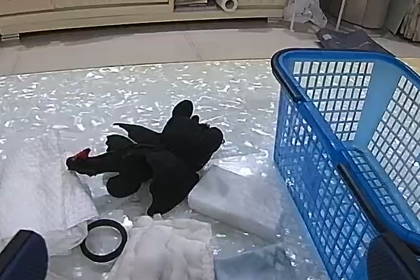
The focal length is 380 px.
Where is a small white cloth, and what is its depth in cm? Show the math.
Position in the image: (238, 198)
Opposite edges: (191, 190), (282, 211)
Apparent size = √((282 - 191)² + (211 - 190)²) = 93 px
True size ≈ 9.5 cm
Distance = focal length × true size / apparent size = 380 × 9.5 / 93 = 38.8 cm
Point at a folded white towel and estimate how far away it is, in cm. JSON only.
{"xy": [34, 195], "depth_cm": 34.1}
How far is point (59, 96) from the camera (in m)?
0.54
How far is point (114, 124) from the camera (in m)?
0.46
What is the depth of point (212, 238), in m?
0.34
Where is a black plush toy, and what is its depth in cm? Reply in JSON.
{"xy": [161, 155], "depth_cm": 39.2}
